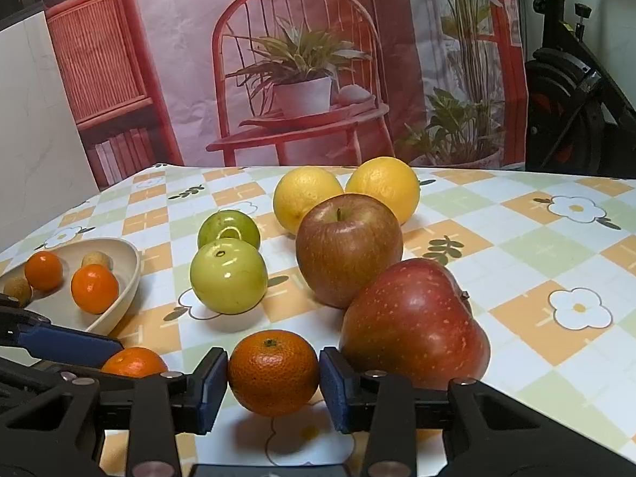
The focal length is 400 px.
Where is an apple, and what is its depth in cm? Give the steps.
Location: (349, 238)
Edges: (305, 279), (387, 206)
Apparent size = √((387 − 305)² + (279 − 206)²) = 110 px
Physical size ≈ 6.1 cm
Distance = focal length × physical size ÷ apparent size = 400 × 6.1 ÷ 110 = 22.2 cm
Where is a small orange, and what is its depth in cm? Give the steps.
Location: (274, 365)
Edges: (267, 330), (279, 415)
Apparent size = √((279 − 267)² + (415 − 330)²) = 86 px
Physical size ≈ 3.2 cm
Distance = focal length × physical size ÷ apparent size = 400 × 3.2 ÷ 86 = 14.9 cm
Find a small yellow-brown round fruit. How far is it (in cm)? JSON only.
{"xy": [16, 287], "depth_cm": 30.9}
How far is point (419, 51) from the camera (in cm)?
90.1
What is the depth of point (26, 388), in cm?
12.1
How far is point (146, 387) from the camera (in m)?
0.09
